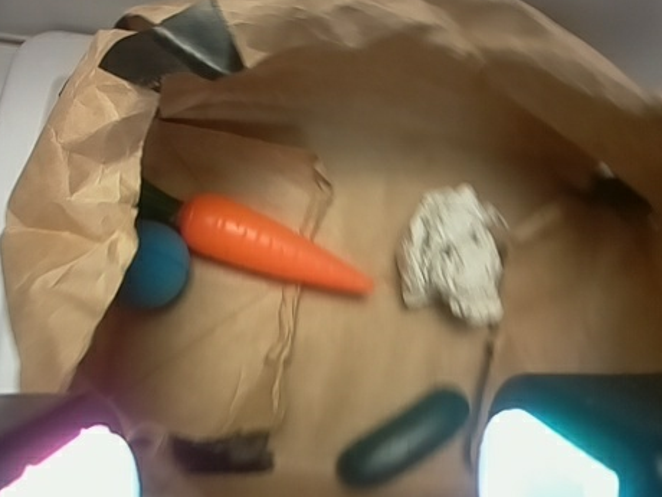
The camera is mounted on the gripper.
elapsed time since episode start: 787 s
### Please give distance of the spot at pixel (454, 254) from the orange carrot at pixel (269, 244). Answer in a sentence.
That's roughly 8.4 centimeters.

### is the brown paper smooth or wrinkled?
wrinkled

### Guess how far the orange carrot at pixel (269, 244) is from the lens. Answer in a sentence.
I'd say 21.8 centimeters.

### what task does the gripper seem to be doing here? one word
picking

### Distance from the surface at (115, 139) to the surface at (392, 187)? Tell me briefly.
roughly 15.3 centimeters

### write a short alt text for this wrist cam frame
A gripper hovers over crumpled brown paper holding a toy carrot, a blue ball and a few other small items.

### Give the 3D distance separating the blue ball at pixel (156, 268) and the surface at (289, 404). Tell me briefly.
About 9.4 centimeters, straight-line.

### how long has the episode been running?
787 s

